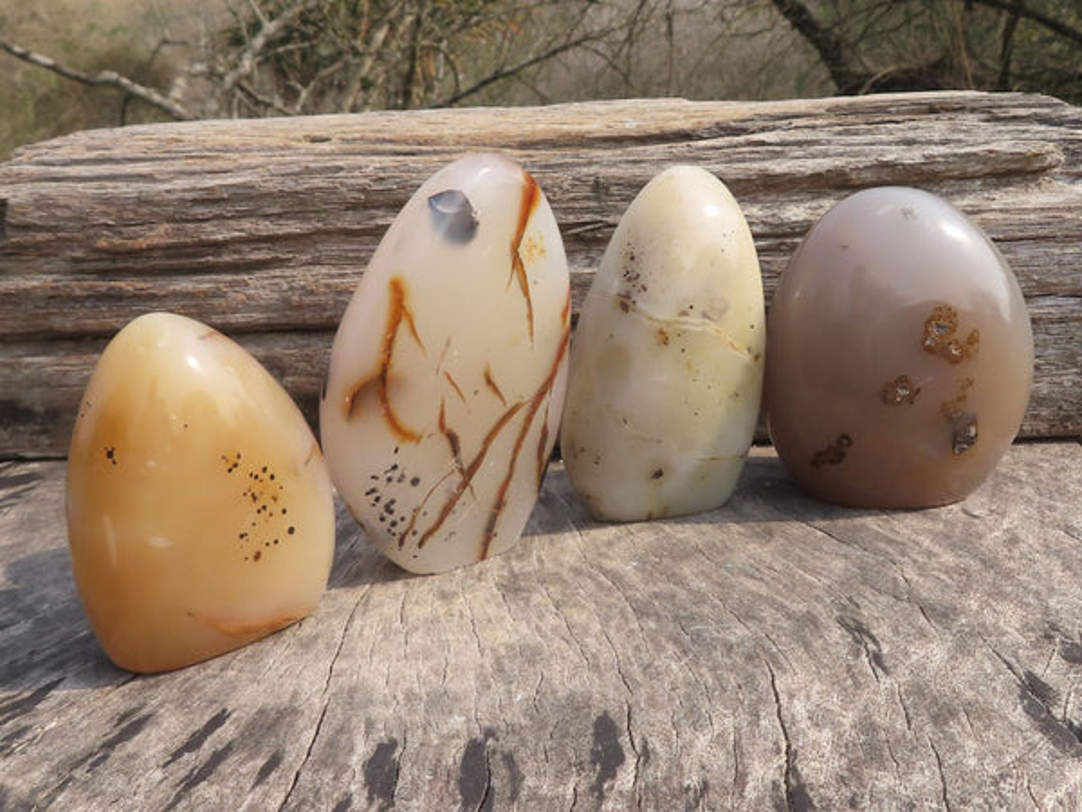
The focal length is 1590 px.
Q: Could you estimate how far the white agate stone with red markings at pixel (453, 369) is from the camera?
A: Roughly 40.3 centimeters
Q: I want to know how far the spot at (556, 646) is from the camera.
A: Roughly 37.3 centimeters
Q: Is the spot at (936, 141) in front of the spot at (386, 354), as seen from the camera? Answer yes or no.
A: No
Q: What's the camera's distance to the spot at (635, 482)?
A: Roughly 45.2 centimeters
